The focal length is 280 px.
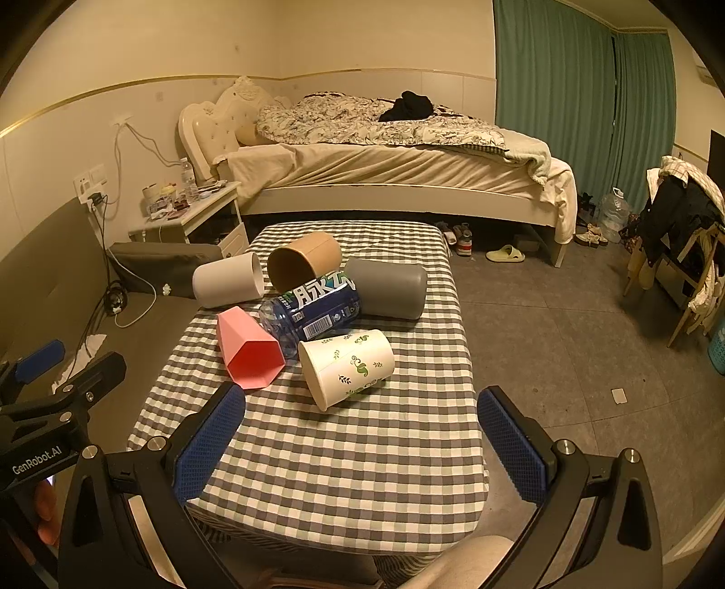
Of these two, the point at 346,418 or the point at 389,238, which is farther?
the point at 389,238

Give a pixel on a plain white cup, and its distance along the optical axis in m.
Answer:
(227,279), 0.363 m

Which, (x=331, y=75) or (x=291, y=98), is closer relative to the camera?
(x=331, y=75)

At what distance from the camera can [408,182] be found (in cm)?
122.5

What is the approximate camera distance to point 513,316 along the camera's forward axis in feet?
3.53

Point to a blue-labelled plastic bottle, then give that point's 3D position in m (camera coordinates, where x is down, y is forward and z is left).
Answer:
(312, 312), at (0.009, 0.301, 0.054)

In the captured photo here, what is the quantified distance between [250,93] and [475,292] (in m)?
2.08

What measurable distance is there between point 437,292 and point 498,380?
2.050ft

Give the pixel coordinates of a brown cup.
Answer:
(303, 261)

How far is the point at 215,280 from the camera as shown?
14.21 inches

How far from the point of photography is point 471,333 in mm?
1018

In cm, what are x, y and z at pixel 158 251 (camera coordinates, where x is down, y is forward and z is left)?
(-17.4, 73.0, 67.3)

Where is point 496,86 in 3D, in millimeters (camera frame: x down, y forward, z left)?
(-2108, 1851, -1300)

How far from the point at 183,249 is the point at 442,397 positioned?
2.711 ft

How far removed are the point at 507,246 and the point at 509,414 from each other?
159.6 centimetres

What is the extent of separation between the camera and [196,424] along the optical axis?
0.07 meters

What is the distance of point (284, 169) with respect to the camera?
1256mm

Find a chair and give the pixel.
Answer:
(703, 269)

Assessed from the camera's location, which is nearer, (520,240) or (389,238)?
(389,238)

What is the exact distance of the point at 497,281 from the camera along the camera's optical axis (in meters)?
1.26

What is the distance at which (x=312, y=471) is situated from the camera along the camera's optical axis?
0.721 feet

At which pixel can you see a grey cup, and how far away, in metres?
(389, 287), 0.330 metres

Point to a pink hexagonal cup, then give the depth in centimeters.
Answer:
(246,346), 26.3 centimeters
